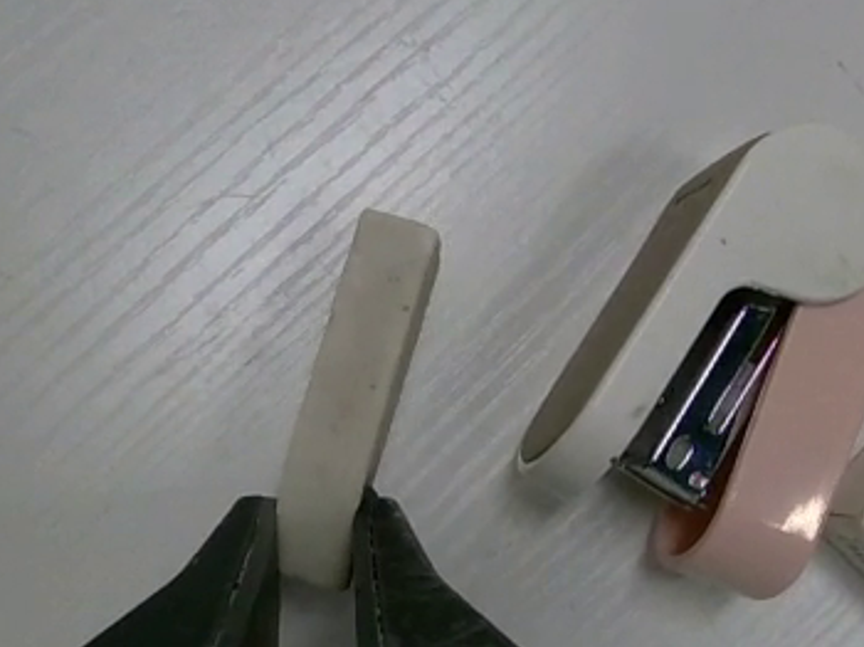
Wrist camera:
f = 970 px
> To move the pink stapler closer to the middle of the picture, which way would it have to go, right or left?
Left.
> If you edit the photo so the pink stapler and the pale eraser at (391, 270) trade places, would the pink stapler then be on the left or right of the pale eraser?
Left.
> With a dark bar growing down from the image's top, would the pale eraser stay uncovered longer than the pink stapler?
No.
